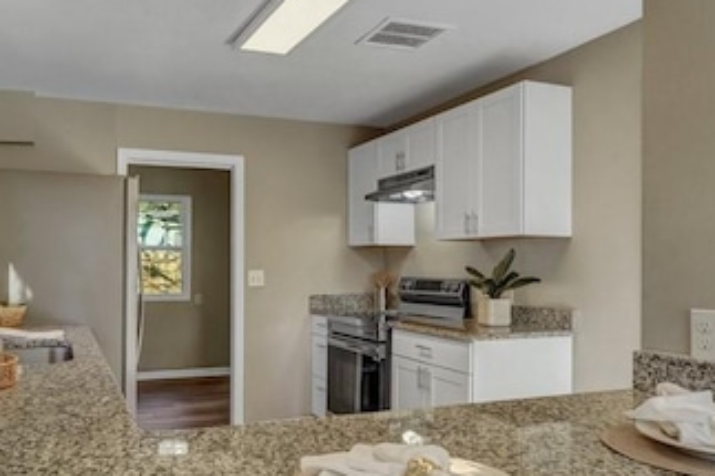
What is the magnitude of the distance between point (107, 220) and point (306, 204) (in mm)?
1745

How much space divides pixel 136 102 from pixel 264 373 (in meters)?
2.07

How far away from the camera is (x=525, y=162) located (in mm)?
3161

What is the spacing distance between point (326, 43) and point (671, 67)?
69.0 inches

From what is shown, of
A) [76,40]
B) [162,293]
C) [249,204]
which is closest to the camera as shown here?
[76,40]

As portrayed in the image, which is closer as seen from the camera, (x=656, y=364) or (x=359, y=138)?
(x=656, y=364)

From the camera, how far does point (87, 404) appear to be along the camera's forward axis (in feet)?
4.22

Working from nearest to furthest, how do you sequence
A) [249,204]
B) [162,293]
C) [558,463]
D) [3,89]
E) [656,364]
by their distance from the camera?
1. [558,463]
2. [656,364]
3. [3,89]
4. [249,204]
5. [162,293]

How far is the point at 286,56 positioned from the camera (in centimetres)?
319

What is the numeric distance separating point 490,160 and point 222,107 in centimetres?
187

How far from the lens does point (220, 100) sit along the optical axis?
398cm

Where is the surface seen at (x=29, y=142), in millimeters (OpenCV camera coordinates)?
(-2081, -598, 3714)

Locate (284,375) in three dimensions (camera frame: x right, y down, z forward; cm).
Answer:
(-55, 101, 439)

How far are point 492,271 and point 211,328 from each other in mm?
4078

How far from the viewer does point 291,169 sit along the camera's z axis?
14.9 ft

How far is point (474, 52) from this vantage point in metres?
3.23

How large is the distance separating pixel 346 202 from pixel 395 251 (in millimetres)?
530

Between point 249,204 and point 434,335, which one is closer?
point 434,335

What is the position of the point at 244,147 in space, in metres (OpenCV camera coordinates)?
(-0.83, -0.64, 4.36)

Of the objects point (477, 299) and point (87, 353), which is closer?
point (87, 353)

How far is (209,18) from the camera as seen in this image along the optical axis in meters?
2.66

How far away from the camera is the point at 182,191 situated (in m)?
6.89

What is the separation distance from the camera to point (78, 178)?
10.2 ft
